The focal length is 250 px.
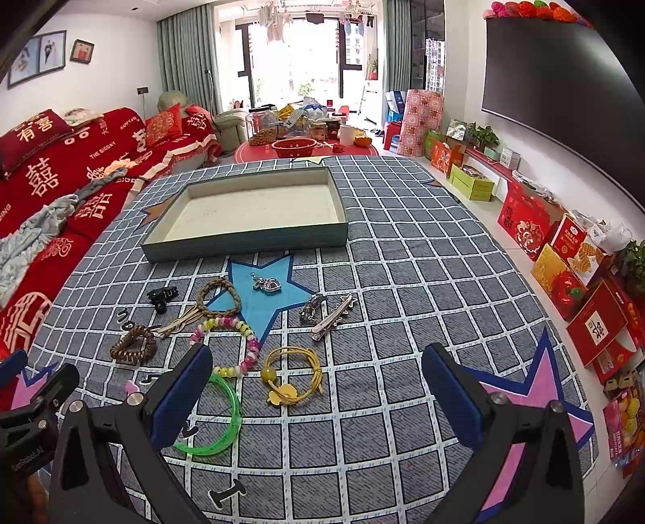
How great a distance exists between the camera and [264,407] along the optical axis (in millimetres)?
175

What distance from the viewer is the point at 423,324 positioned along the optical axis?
228 millimetres

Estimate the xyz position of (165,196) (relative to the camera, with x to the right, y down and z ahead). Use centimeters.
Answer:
(-35.3, -18.6, 48.7)

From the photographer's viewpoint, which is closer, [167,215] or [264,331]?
[264,331]

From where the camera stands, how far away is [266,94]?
12.218 feet

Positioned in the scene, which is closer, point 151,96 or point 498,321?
point 498,321

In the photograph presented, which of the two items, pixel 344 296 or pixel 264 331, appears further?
pixel 344 296

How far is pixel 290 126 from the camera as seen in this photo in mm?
1236

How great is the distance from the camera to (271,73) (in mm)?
3441

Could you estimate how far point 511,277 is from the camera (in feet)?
0.859

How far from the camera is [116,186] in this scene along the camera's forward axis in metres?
0.927

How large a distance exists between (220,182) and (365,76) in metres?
4.788

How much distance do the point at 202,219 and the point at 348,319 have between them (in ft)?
0.984

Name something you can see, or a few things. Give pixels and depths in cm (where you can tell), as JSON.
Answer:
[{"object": "checked tablecloth", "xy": [403, 282], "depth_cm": 27.0}, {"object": "shallow box", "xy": [250, 241], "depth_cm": 30.0}, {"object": "green bangle", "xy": [226, 419]}, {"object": "yellow bracelet", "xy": [294, 375]}]

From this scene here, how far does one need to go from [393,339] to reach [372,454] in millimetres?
107

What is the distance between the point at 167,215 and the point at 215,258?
156 millimetres

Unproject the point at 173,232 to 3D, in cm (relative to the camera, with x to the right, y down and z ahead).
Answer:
(-23.8, -7.2, 36.3)

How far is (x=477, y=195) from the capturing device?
1.586 metres
